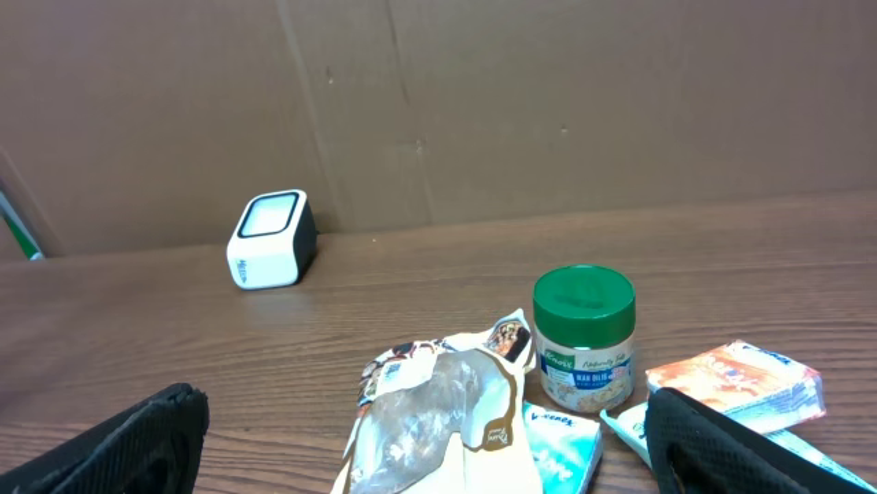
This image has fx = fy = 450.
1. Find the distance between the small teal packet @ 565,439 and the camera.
Roughly 0.260 metres.
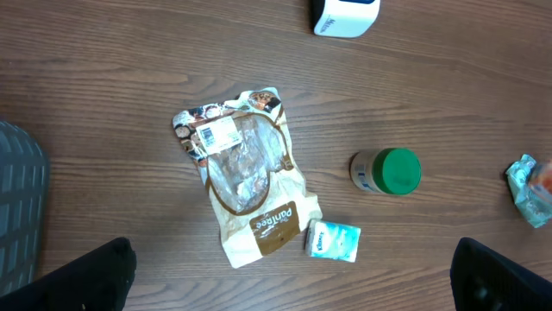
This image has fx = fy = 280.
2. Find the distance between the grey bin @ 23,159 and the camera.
Roughly 0.253 metres.
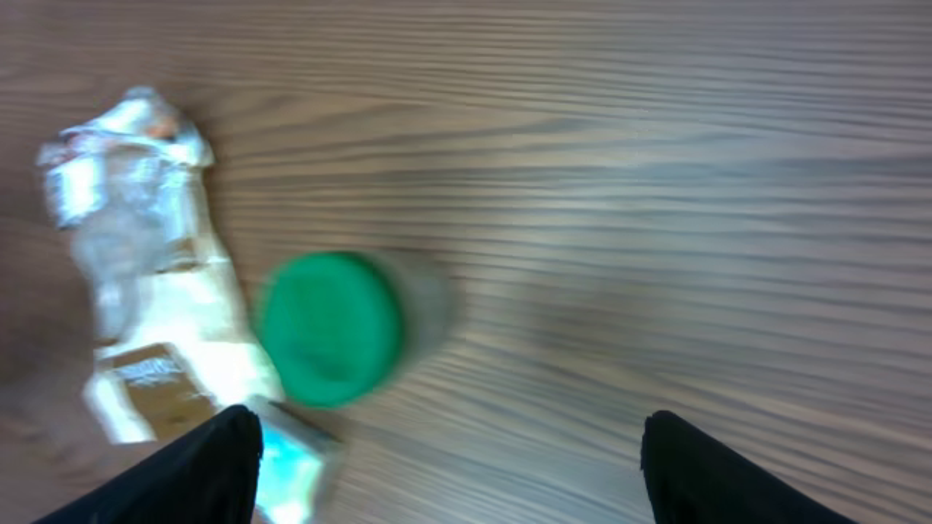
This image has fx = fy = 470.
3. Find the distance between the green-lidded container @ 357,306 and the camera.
Roughly 0.188 metres.
